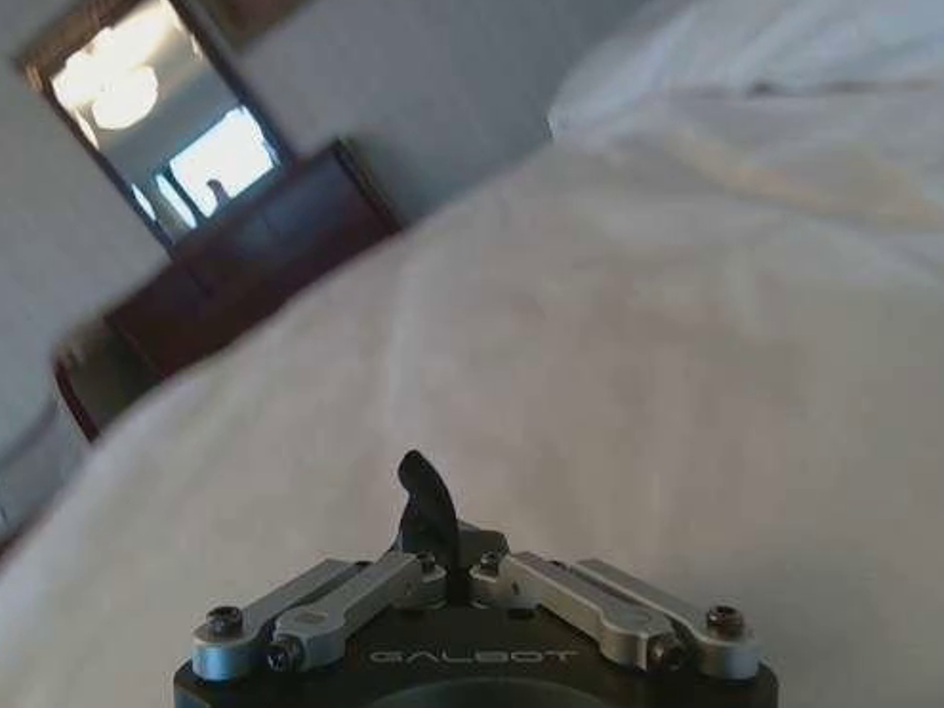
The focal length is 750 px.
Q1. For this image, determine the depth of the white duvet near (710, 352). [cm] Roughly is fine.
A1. 33 cm

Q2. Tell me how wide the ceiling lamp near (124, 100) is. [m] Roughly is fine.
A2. 0.19 m

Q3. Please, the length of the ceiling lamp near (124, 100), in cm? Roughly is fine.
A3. 31 cm

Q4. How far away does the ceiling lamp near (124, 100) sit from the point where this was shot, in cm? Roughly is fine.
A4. 309 cm

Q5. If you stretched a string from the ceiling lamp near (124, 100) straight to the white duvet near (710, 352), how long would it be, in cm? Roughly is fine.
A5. 326 cm

